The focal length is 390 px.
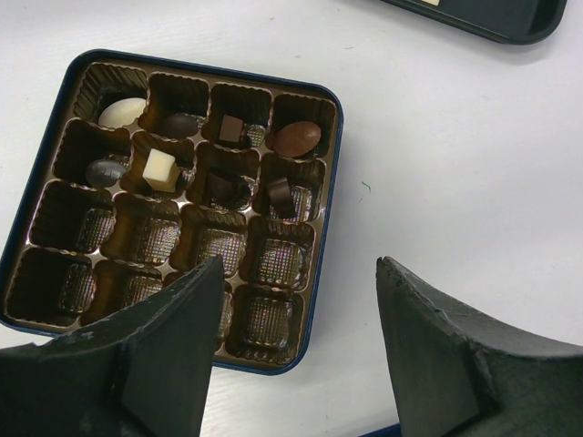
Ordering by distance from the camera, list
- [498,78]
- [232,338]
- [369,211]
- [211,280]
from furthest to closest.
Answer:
[498,78], [369,211], [232,338], [211,280]

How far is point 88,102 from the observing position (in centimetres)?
27.6

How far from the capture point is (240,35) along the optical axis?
0.332 meters

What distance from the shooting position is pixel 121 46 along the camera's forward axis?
330 mm

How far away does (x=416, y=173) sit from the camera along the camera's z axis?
0.305 m

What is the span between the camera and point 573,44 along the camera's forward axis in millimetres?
334

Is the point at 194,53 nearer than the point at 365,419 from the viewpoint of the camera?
No

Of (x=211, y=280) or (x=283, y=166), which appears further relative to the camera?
(x=283, y=166)

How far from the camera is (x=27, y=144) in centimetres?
30.9

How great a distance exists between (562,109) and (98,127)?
360mm

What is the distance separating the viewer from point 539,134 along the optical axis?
0.314 meters

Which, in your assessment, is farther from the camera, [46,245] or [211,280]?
[46,245]

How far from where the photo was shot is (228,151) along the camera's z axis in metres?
0.264

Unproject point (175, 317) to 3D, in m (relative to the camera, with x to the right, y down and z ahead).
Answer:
(-0.027, 0.023, 0.093)

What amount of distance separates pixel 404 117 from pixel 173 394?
11.11 inches

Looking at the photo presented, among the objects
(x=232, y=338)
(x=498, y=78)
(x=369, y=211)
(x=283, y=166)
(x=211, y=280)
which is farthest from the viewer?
(x=498, y=78)

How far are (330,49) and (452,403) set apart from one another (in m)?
0.312

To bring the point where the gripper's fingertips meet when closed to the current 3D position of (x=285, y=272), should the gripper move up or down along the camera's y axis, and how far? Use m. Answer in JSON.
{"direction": "down", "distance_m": 0.021}

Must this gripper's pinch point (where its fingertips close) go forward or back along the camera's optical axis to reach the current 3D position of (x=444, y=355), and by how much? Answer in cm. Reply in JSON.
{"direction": "back", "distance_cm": 7.2}

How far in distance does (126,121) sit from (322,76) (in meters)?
0.156

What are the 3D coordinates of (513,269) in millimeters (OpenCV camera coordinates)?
(166, 39, 288)

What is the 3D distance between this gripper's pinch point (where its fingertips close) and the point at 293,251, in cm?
13.3

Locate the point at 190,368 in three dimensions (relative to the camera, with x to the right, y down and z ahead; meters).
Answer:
(-0.027, 0.040, 0.105)

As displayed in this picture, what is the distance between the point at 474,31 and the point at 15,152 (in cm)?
38.1

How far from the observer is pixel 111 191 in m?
0.247

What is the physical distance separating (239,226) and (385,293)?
0.161 meters

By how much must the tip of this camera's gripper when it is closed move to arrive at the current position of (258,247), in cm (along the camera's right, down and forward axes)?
(-2.6, 0.3, 12.9)
